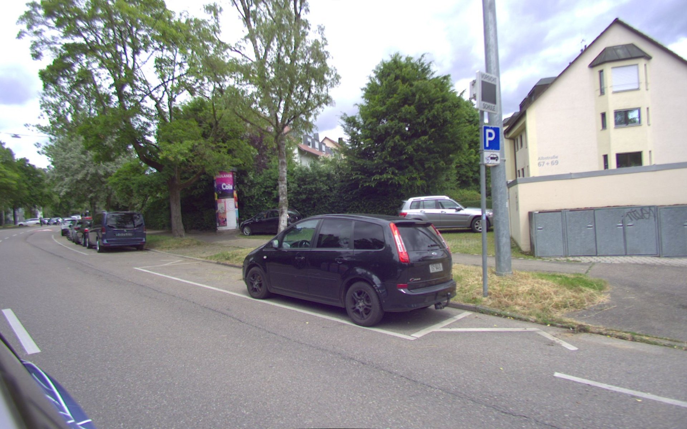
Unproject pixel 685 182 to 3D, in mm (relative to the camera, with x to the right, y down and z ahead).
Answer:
(9046, -773, 9294)

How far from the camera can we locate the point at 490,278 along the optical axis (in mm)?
7120

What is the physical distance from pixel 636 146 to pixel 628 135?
0.80 meters

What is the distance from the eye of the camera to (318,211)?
24492mm

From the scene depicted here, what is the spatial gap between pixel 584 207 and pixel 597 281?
430cm

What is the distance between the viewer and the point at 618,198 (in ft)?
32.2

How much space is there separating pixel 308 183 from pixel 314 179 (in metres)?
0.70

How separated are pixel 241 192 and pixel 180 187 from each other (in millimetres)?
6743

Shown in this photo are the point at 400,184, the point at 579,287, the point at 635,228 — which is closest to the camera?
the point at 579,287

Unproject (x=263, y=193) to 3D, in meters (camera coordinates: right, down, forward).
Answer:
(-5.34, -1.35, 25.61)

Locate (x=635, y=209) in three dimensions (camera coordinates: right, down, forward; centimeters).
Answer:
(749, -9, 899)

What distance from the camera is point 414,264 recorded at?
16.0 ft

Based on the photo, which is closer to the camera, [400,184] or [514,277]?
[514,277]

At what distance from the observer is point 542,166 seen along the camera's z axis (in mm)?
24600

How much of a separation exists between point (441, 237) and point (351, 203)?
1857 centimetres

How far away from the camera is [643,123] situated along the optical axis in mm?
22488

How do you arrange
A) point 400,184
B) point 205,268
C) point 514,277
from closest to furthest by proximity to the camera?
point 514,277
point 205,268
point 400,184

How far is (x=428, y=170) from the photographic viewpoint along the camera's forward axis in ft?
75.7

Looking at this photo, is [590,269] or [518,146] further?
[518,146]

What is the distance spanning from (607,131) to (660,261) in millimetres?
18856

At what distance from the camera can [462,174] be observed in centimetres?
4999

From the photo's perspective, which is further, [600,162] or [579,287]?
[600,162]

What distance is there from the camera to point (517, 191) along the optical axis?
10.9 meters
